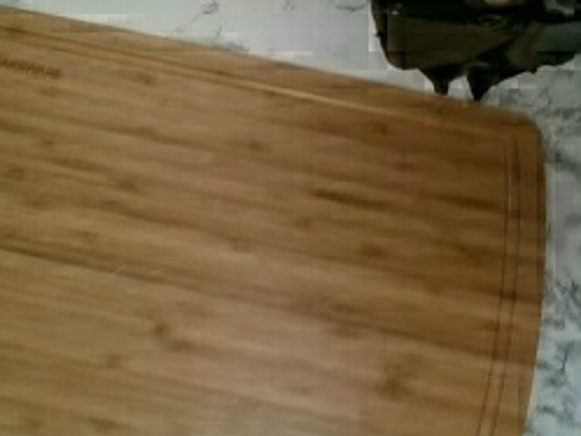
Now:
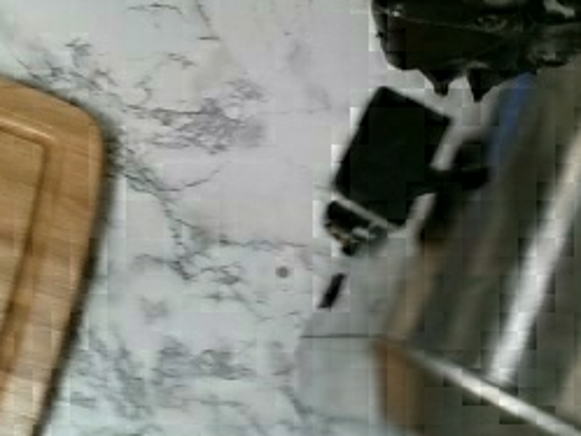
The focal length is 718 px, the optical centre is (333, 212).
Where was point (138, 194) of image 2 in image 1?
[560, 171]
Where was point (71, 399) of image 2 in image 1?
[546, 322]
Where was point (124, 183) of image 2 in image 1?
[548, 165]
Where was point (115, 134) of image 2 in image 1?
[538, 129]
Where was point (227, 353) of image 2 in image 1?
out of view
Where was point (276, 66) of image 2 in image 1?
out of view
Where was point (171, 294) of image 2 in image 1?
out of view
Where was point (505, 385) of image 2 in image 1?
out of view
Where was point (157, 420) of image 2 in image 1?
out of view
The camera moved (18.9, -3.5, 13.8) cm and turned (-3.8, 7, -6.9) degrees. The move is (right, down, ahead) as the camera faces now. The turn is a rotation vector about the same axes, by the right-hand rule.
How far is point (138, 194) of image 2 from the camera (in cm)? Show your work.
In image 1: (560, 171)
Lens distortion: small
With the camera's turn undone = (560, 171) rotated by (3.8, -7, 6.9) degrees = (474, 147)
Parallax in x = 474 − 138 = 336 px
Pixels from centre = 474 − 333 = 141 px
Depth = (focal length × move right − pixels from centre × move ahead) ÷ parallax = (718 × 18.9 − 141 × 13.8) ÷ 336 = (13570.2 − 1945.8) ÷ 336 = 11624.4 ÷ 336 = 34.6 cm
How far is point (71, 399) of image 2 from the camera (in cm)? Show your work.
In image 1: (546, 322)
Lens distortion: small
With the camera's turn undone = (546, 322) rotated by (3.8, -7, 6.9) degrees = (441, 290)
Parallax in x = 441 − 71 = 370 px
Pixels from centre = 441 − 333 = 108 px
Depth = (focal length × move right − pixels from centre × move ahead) ÷ parallax = (718 × 18.9 − 108 × 13.8) ÷ 370 = (13570.2 − 1490.4) ÷ 370 = 12079.8 ÷ 370 = 32.6 cm
